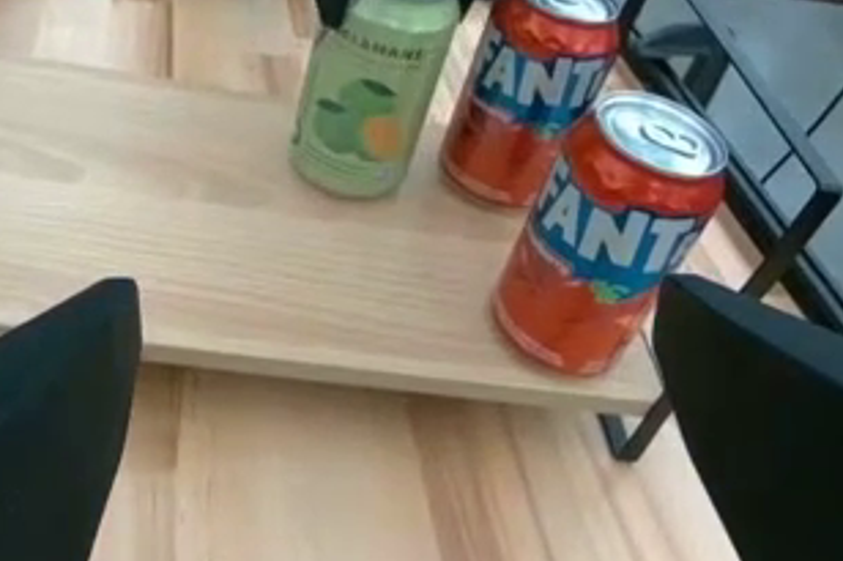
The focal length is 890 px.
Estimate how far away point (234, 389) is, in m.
0.415
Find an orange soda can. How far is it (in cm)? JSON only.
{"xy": [546, 50], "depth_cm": 42.7}
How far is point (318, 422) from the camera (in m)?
0.411
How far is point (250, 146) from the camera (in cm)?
48.8
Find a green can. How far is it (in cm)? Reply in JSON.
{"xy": [381, 53], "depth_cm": 42.3}
